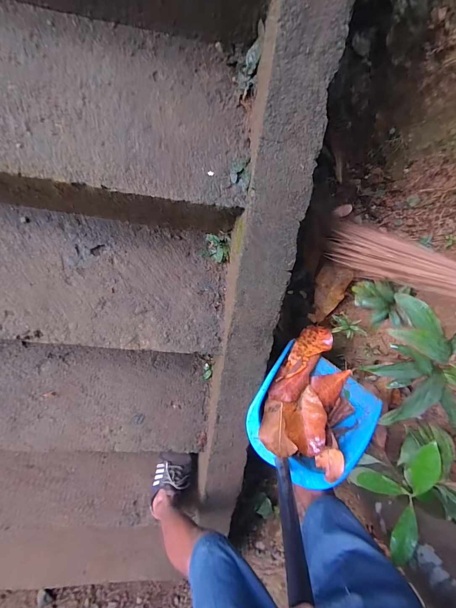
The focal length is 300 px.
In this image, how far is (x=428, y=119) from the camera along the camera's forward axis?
76.5cm

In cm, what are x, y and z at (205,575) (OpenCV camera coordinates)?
(-4.0, 48.4, 53.3)

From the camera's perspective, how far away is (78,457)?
95.3cm

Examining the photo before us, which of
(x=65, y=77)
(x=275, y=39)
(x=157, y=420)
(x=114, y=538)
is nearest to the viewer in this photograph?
(x=275, y=39)

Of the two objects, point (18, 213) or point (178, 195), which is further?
point (18, 213)

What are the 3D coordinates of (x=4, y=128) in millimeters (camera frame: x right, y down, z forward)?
(-380, -299, 510)

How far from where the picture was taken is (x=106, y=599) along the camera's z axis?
4.027 ft

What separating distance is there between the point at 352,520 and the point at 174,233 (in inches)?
28.41

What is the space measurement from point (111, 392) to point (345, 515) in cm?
63.6

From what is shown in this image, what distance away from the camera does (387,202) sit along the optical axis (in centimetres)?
89.2

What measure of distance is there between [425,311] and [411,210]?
0.55 meters

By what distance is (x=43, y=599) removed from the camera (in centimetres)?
117.5

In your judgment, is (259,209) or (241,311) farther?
(241,311)

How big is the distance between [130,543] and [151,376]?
732mm

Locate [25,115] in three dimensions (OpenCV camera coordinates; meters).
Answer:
(-0.348, -0.325, 0.516)

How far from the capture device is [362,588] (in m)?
0.46

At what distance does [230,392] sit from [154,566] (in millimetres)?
927

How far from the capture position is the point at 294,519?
1.585ft

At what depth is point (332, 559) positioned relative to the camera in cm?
53.7

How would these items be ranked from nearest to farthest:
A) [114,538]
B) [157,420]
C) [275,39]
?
1. [275,39]
2. [157,420]
3. [114,538]

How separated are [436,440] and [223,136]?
687mm

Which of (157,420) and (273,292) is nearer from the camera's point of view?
(273,292)

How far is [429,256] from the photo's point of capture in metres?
0.50
